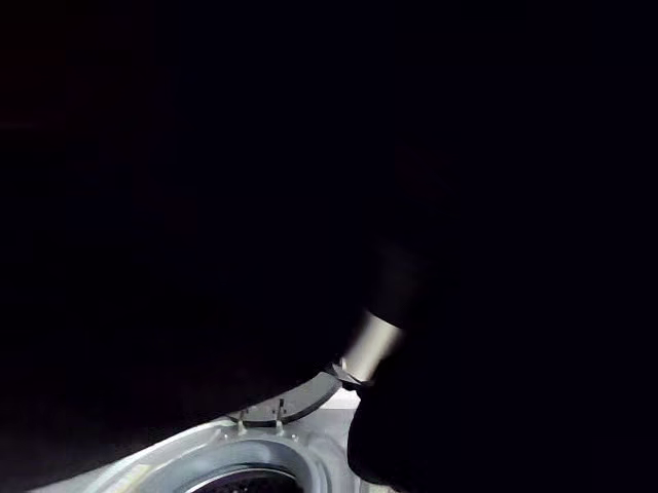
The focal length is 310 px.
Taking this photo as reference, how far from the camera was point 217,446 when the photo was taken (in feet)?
1.91

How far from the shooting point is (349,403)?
637 millimetres

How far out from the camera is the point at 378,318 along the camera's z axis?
9.6cm

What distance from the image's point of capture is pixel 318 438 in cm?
58.0

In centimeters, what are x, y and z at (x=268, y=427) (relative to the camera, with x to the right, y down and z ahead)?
(-13.4, 33.7, 61.0)

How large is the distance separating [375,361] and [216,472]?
24.79 inches

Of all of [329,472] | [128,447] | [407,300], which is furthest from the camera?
[329,472]

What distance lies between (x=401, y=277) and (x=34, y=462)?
5.08 inches

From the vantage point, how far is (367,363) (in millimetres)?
98

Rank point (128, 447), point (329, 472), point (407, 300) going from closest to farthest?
point (407, 300), point (128, 447), point (329, 472)

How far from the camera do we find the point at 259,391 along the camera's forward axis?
130mm

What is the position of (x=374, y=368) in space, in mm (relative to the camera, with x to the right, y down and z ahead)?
(12, 35, 97)

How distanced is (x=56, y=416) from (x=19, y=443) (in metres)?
0.01

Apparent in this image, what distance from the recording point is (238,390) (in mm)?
126

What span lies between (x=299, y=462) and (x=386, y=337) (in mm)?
580

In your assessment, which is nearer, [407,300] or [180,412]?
[407,300]

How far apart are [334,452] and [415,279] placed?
58.1cm

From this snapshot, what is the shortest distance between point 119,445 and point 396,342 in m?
0.10

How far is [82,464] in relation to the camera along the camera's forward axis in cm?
10.2

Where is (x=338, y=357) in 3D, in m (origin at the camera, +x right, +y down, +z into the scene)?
(0.001, 0.038, 0.114)

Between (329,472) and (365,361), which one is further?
(329,472)

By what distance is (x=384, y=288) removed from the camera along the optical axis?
0.09 metres
